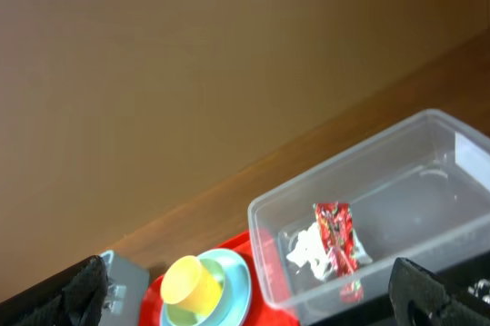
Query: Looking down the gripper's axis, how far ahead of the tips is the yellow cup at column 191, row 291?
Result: Close to 23.8cm.
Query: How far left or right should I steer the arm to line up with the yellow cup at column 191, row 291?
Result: Roughly 8.4cm to the left.
